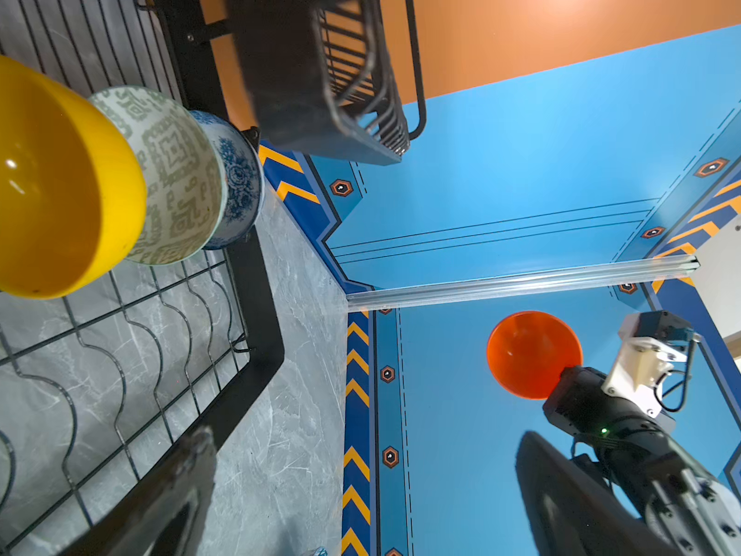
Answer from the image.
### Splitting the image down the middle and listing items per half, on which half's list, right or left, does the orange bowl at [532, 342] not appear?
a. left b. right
a.

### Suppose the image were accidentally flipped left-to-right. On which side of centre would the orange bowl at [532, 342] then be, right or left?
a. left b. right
a.

